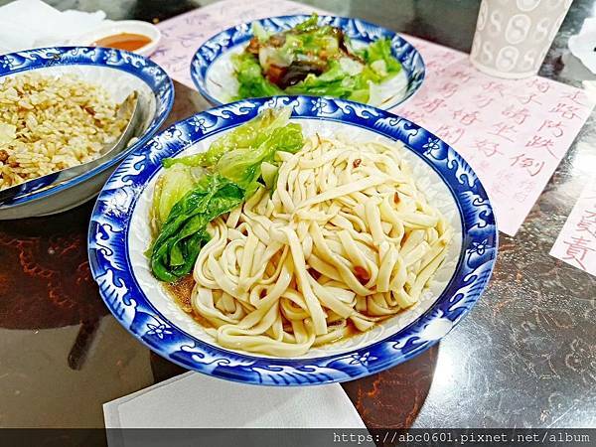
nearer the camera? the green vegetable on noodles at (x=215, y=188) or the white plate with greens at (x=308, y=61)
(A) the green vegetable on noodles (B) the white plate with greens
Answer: A
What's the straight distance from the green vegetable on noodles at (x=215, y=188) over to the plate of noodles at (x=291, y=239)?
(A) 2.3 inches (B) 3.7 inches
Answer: A
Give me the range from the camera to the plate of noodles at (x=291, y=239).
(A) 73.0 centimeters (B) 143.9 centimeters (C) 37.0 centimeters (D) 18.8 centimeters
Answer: C
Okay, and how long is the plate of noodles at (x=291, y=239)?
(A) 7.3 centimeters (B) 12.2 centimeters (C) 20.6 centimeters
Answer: C
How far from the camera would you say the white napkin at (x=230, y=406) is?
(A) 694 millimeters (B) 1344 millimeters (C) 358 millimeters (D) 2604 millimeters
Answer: C
